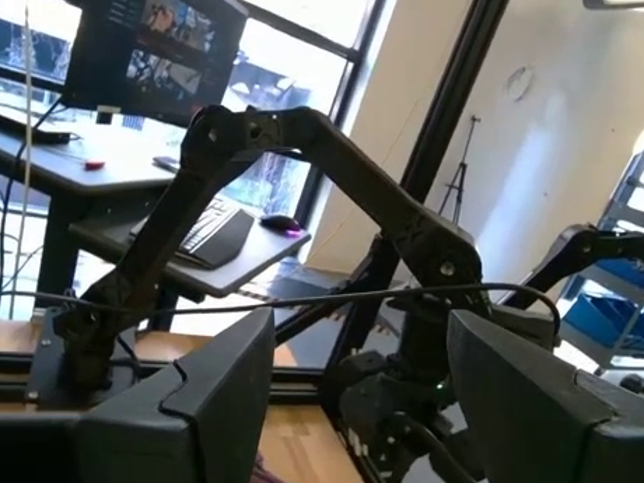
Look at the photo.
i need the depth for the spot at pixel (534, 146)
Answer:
3.14 m
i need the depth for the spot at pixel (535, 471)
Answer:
0.07 m
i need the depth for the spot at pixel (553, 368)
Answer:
0.07 m
